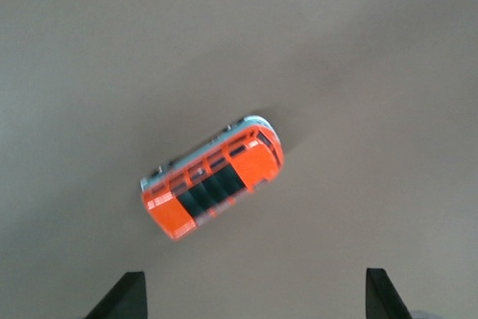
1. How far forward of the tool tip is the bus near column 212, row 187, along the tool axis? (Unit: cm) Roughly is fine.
13 cm
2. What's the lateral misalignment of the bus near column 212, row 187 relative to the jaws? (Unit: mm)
left 44 mm
